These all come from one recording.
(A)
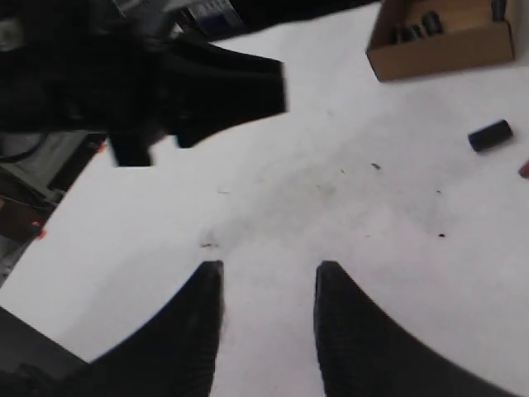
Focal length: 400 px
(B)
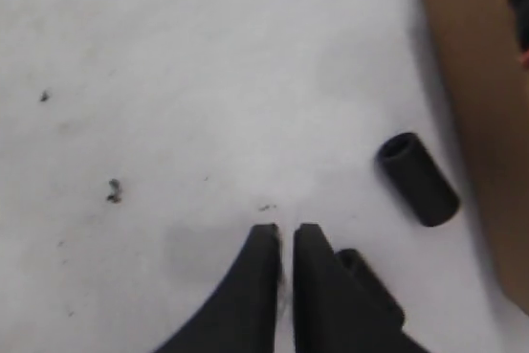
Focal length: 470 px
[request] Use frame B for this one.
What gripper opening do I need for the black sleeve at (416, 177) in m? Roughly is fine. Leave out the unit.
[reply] 0.02
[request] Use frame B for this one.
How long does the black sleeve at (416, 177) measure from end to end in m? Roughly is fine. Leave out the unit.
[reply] 0.04
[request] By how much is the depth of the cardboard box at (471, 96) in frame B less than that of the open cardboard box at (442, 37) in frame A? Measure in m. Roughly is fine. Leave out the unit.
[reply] 0.28
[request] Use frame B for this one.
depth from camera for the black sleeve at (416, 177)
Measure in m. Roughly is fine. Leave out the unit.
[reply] 0.18
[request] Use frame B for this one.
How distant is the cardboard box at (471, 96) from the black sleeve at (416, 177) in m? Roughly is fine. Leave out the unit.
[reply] 0.04
